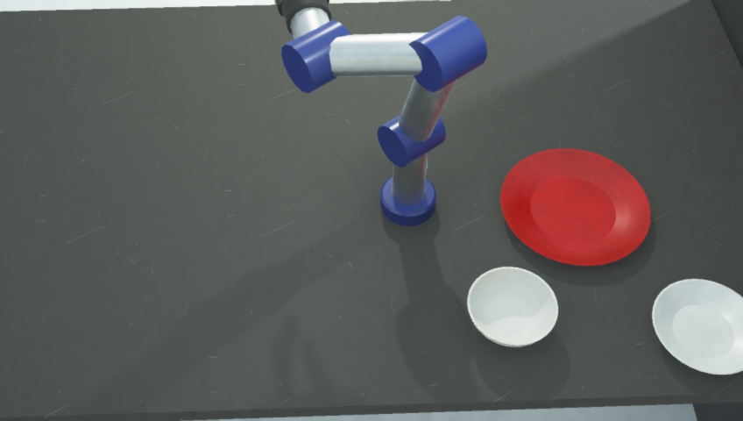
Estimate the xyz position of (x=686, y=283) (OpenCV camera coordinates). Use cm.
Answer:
(49.6, 11.5, 125.5)

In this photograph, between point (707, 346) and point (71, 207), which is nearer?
point (707, 346)

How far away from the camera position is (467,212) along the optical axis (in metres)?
1.370

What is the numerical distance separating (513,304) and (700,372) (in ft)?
0.950

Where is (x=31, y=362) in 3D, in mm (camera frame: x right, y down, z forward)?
(-513, 229, 1201)

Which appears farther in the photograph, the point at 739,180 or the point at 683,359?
the point at 739,180

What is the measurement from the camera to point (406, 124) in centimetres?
117.3

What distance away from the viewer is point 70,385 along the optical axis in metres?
1.178

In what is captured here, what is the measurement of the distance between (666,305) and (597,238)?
0.523 ft

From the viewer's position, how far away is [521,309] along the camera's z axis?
4.096ft

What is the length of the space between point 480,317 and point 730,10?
92.4 cm

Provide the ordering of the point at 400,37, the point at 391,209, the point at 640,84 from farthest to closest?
the point at 640,84
the point at 391,209
the point at 400,37

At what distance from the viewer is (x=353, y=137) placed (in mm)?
1478

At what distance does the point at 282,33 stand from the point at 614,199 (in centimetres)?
75.2

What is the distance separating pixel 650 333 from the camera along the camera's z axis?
122.6 cm

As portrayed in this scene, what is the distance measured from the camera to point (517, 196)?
137.6cm

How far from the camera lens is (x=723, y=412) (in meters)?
1.742
